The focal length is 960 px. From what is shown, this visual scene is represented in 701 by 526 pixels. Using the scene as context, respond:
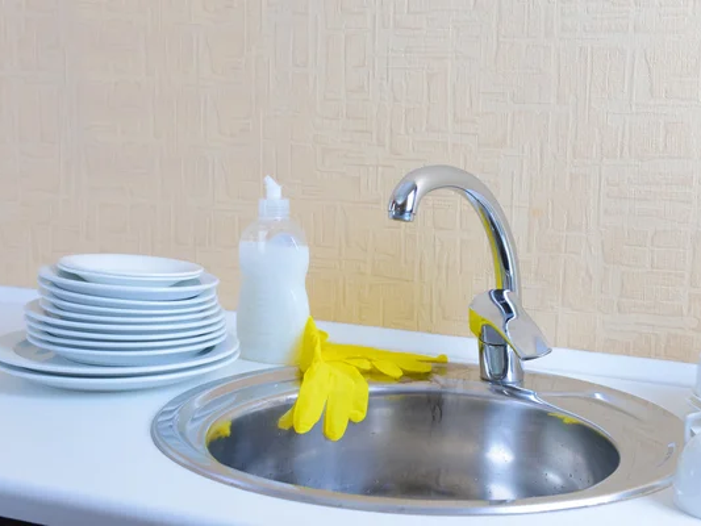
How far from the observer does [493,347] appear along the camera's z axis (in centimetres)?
118

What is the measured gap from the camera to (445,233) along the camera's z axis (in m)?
1.32

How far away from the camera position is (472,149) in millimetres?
1287

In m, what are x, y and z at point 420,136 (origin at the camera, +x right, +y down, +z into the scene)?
(0.10, -0.17, 1.31)

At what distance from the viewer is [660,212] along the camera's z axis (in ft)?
3.96

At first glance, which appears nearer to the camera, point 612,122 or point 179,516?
point 179,516

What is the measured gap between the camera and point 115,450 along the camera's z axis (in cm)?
93

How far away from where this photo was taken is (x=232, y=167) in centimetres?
143

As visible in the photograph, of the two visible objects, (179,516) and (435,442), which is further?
(435,442)

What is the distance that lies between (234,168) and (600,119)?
21.2 inches

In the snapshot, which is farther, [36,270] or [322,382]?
[36,270]

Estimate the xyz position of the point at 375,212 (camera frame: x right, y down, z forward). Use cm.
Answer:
(4, -7, 135)

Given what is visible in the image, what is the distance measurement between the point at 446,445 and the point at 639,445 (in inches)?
10.5

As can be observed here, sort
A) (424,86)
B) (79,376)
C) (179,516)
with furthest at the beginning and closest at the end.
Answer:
(424,86) > (79,376) > (179,516)

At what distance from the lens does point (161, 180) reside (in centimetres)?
148

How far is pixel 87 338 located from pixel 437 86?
568mm

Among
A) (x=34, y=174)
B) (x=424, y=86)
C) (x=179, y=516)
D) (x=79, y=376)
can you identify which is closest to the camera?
(x=179, y=516)

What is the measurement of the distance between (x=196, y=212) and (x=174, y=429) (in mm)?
543

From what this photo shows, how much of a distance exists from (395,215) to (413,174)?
0.21ft

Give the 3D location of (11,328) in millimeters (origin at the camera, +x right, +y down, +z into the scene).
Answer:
(-505, 97, 1429)

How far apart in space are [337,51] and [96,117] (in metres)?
0.42

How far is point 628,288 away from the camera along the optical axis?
1.23 metres

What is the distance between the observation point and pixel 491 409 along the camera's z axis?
1157mm
